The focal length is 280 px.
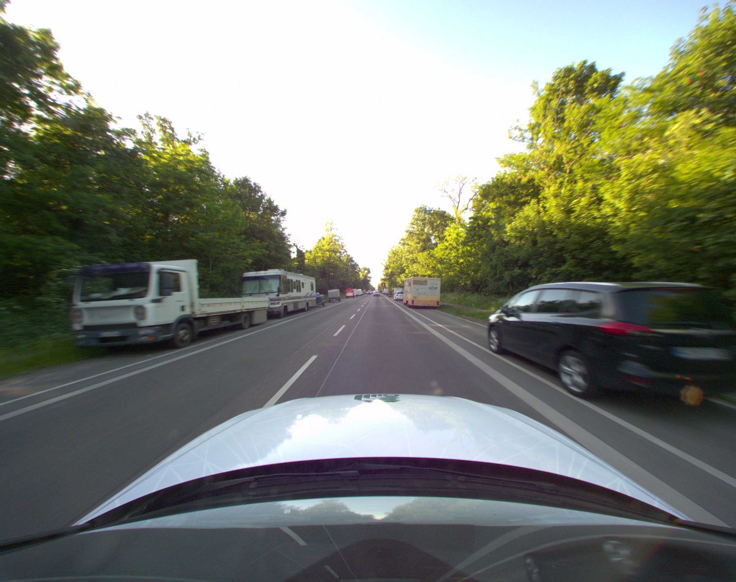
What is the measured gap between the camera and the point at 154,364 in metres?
6.49

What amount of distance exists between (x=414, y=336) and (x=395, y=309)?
12.9 m

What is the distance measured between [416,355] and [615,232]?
12.7 meters

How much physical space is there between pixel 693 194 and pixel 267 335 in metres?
14.7

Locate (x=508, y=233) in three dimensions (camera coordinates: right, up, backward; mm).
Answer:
(9088, 3711, -18560)

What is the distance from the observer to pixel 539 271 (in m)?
17.3

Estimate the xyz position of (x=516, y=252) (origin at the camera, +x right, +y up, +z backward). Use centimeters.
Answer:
(887, 223, -1702)

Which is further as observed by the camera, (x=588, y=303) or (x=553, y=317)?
(x=553, y=317)

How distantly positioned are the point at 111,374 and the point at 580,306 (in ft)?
28.8

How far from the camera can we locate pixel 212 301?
9935 millimetres

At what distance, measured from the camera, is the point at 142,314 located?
747 centimetres

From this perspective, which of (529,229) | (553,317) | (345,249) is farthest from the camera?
(345,249)

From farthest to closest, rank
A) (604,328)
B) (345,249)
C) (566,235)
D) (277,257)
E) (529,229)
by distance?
(345,249) → (277,257) → (529,229) → (566,235) → (604,328)

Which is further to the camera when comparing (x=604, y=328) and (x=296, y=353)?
(x=296, y=353)

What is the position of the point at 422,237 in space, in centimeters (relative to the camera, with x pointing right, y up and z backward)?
(1139, 1175, -6344)

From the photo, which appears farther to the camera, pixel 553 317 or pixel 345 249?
pixel 345 249

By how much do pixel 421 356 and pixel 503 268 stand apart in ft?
55.6

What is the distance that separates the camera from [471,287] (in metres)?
34.8

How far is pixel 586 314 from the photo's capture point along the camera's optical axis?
3.90 metres

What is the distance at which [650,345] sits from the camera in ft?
10.7

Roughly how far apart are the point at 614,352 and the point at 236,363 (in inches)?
261

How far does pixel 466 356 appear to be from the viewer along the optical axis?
6261 millimetres

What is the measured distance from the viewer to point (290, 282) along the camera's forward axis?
19543mm
